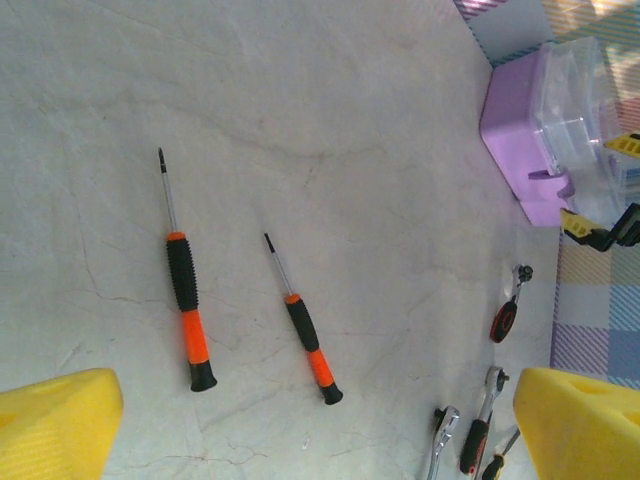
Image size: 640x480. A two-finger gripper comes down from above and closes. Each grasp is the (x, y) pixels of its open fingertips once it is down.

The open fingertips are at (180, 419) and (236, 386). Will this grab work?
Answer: No

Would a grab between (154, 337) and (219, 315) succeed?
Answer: Yes

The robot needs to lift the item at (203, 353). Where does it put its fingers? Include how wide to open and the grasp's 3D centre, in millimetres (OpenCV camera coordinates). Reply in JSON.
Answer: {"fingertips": [[159, 319], [210, 303]], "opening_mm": 33, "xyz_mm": [-77, 42, 235]}

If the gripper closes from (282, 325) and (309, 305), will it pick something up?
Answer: Yes

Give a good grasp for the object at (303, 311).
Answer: [[295, 361], [322, 337]]

